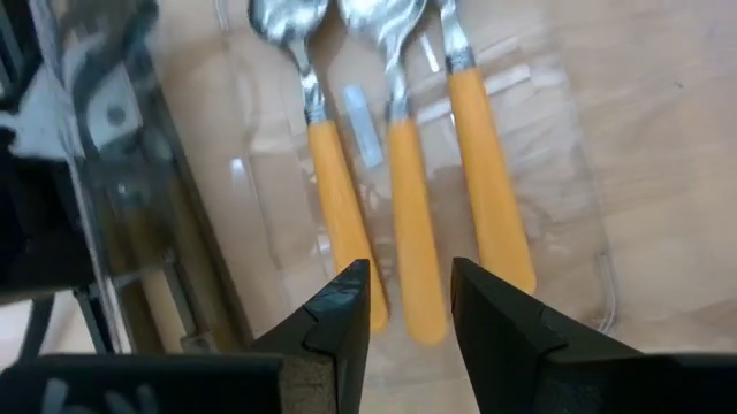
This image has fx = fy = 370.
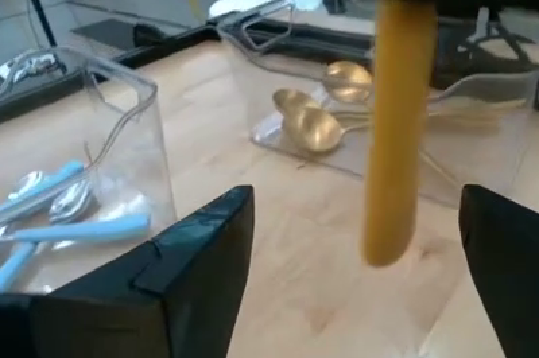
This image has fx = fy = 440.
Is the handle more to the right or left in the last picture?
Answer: Left
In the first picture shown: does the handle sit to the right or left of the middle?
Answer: Right
